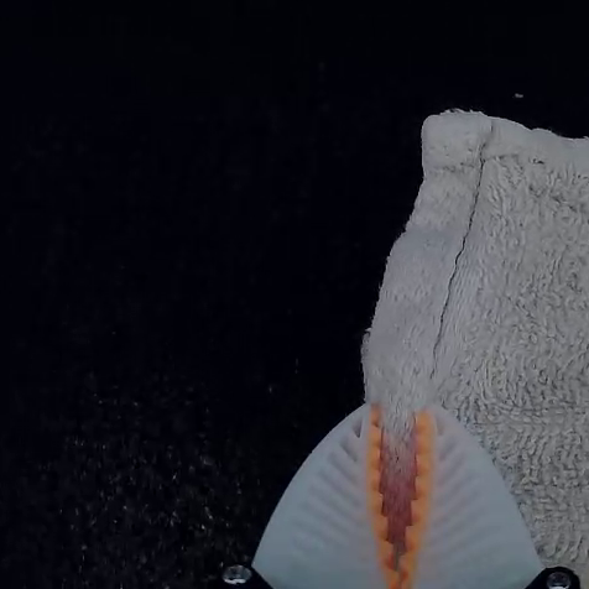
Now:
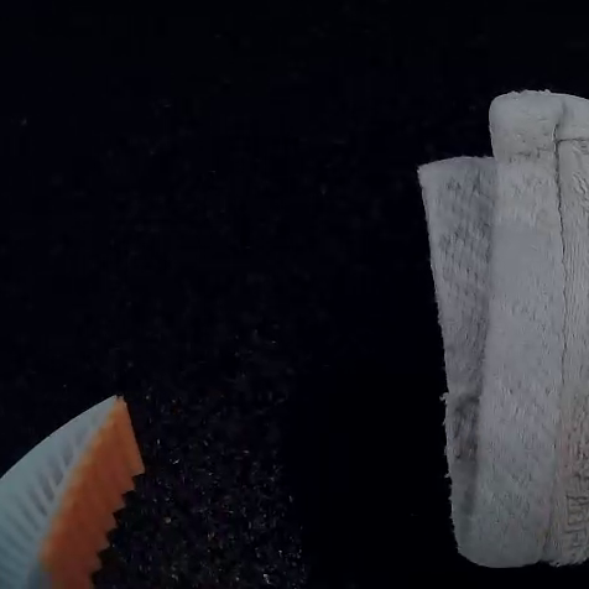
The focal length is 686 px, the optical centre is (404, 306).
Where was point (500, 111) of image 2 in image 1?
moved
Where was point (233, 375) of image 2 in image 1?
[186, 547]
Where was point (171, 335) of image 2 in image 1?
[129, 505]
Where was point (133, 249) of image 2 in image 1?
[90, 419]
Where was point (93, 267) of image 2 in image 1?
[53, 429]
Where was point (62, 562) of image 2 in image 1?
on the gripper
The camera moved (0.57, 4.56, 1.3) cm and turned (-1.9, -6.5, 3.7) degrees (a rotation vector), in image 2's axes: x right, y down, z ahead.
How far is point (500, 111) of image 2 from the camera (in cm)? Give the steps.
Same point in image 1: it moved, so can't triangulate
Estimated depth ≈ 12.0 cm
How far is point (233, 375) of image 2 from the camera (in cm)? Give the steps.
Same point in image 1: (186, 547)
Lens distortion: too large to triangulate
Estimated depth ≈ 15.9 cm
